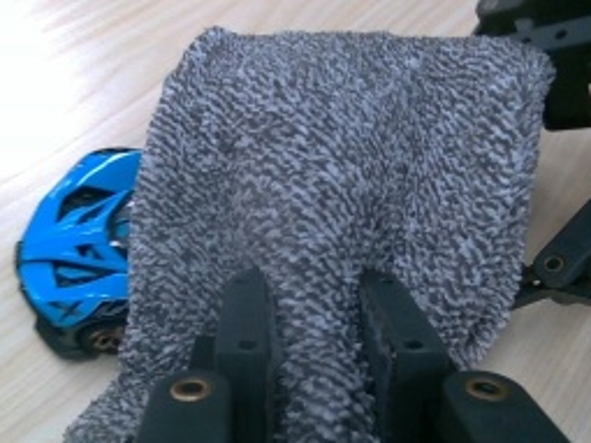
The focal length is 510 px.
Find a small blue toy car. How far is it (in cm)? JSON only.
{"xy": [77, 249], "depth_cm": 15.5}
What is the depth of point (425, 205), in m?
0.10
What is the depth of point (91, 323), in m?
0.14
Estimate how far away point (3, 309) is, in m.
0.17
